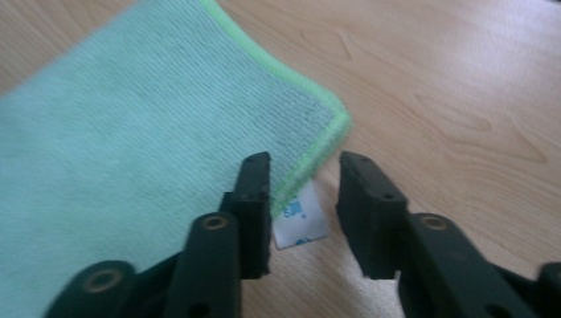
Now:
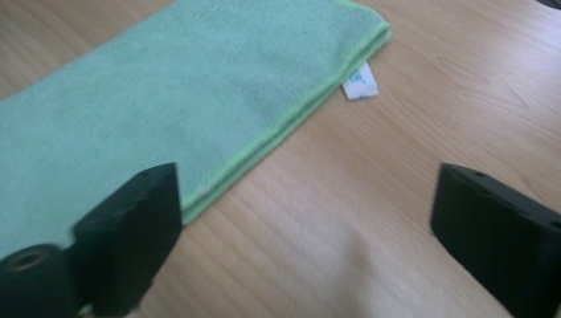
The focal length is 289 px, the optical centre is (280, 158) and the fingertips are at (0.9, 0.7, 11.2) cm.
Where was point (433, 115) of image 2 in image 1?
[417, 193]
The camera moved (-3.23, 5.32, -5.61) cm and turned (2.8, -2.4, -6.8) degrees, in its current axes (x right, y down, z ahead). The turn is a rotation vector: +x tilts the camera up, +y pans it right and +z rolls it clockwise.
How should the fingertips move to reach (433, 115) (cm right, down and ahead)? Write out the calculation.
Same point in image 1: (417, 193)
Lens distortion: small
With the camera's turn undone = (417, 193) rotated by (-2.8, 2.4, 6.8) degrees = (427, 226)
Disparity in y = 226 − 115 = 111 px
Pixels from centre = 226 − 158 = 68 px
Depth = (focal length × move down − pixels from centre × move ahead) ÷ disparity = (289 × 5.32 − 68 × (-5.61)) ÷ 111 = (1537.48 − (-381.48)) ÷ 111 = 1918.96 ÷ 111 = 17.3 cm
Right of the camera = (x − centre x) × depth ÷ focal length = (433 − 280) × 17.3 ÷ 289 = 9.2 cm
Down from the camera = (y − centre y) × depth ÷ focal length = (115 − 158) × 17.3 ÷ 289 = -2.6 cm
From the fingertips = (right, down, depth) − fingertips = (9.2, -2.6, 17.3) − (0.9, 0.7, 11.2) = (8.3, -3.3, 6.1) cm
Would closing now pinch that exact spot? no
